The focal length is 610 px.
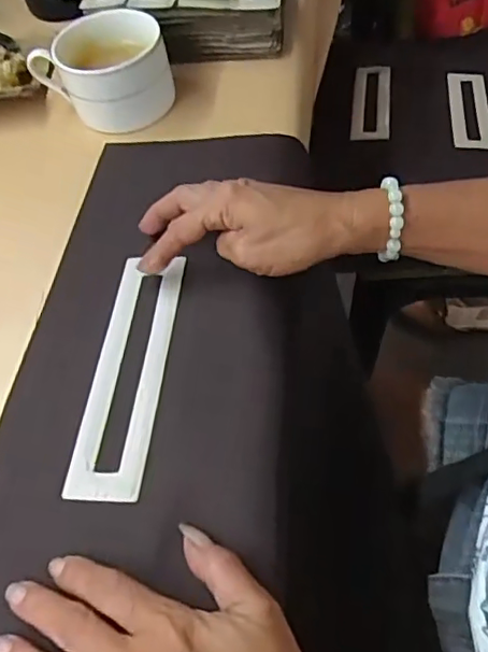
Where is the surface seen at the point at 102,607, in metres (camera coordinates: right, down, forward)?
(-0.062, 0.122, 0.289)

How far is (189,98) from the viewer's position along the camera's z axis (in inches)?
20.24

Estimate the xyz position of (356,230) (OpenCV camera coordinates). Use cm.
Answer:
(6.3, -5.4, 33.2)

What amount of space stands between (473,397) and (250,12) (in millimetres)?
353

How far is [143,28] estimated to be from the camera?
479mm

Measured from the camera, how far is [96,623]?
0.936 feet

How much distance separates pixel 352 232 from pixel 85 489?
197 mm

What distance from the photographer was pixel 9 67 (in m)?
0.511

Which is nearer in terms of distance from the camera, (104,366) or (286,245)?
(286,245)

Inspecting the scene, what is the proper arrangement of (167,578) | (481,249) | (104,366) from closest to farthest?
(167,578)
(481,249)
(104,366)

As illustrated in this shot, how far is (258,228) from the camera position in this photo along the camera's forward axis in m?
0.342

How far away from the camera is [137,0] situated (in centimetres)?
48.7

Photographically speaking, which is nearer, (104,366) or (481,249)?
(481,249)

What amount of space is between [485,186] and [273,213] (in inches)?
4.77

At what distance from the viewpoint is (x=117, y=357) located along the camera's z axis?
376mm

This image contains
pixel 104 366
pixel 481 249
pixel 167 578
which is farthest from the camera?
pixel 104 366

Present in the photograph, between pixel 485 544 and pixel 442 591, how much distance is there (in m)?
0.048

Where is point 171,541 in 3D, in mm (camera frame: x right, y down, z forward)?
(-35, 102, 313)

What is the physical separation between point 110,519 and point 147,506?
0.019 m

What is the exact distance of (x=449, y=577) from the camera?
0.382 metres

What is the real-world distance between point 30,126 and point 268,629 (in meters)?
0.414

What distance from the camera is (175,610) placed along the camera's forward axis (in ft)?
0.908
